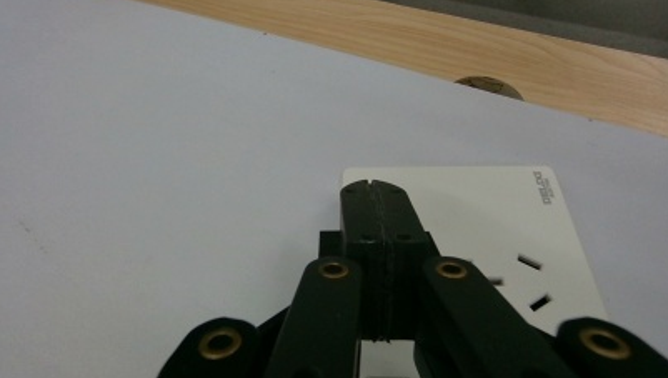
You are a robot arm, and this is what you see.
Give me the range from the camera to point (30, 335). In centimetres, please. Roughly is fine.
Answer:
It's 14 cm away.
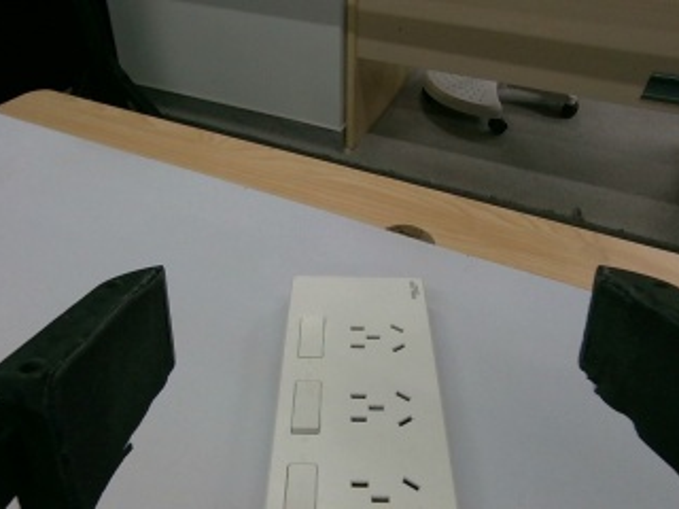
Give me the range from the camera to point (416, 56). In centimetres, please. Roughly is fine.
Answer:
It's 135 cm away.
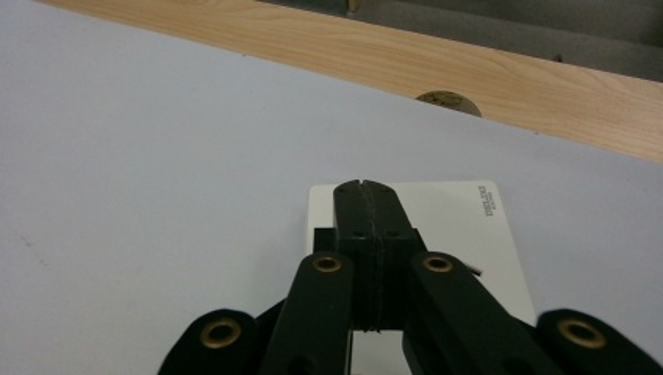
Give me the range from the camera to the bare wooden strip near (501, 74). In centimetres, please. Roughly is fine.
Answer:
It's 25 cm away.
